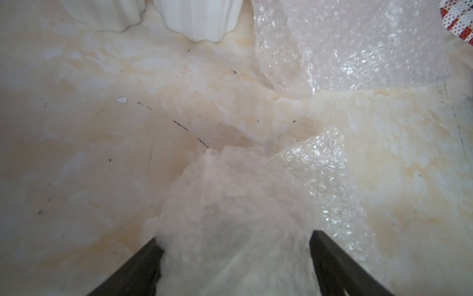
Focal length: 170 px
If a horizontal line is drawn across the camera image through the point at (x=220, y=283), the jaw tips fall above it.
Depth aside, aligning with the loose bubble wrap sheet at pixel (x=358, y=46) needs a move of 110 mm to the right and 96 mm up.
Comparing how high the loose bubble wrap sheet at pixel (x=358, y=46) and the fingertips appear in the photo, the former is higher.
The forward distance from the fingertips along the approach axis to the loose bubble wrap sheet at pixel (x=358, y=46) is 112 mm.
